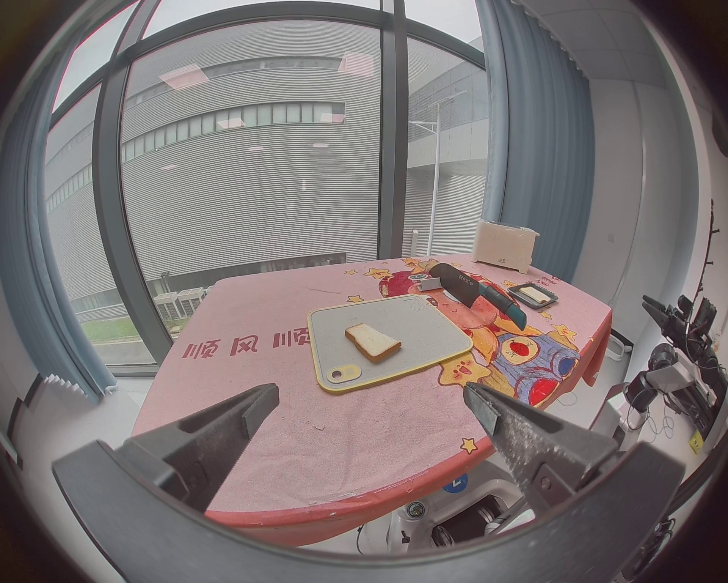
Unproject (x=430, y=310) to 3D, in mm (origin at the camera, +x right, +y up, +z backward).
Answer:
(137, -43, -407)

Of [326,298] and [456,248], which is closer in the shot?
[326,298]

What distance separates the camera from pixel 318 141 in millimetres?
772

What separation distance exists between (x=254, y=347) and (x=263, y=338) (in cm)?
2.5

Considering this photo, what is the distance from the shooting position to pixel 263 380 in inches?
9.53

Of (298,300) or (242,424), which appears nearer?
(242,424)

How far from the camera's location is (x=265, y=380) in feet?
0.80

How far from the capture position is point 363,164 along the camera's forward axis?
2.874ft

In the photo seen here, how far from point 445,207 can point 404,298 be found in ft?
2.88

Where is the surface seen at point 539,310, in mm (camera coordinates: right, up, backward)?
(439, -53, -402)

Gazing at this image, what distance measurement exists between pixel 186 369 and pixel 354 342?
0.28m

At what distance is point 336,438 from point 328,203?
0.94m

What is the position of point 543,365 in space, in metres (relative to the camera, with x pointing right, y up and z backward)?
(0.298, -0.126, -0.250)

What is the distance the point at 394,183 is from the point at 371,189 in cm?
12.2

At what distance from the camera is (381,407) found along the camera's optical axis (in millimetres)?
217

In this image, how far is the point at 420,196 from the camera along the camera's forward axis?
3.292ft

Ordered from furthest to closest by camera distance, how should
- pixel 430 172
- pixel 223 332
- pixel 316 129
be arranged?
1. pixel 430 172
2. pixel 316 129
3. pixel 223 332

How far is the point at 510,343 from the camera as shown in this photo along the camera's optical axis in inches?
12.10

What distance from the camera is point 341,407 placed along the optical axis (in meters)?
0.22

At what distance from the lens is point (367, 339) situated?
1.004ft

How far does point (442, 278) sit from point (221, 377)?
0.51 m

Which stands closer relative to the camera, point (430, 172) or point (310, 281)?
point (310, 281)

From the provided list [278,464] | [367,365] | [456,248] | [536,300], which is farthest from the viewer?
[456,248]
